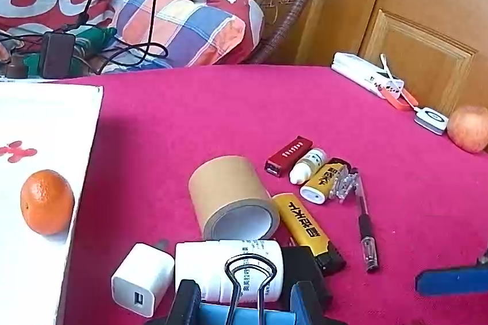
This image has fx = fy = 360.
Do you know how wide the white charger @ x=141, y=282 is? 2.7 cm
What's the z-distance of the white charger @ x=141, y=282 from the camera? 17.3 cm
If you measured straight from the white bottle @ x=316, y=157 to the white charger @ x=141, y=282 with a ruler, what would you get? 21.9 cm
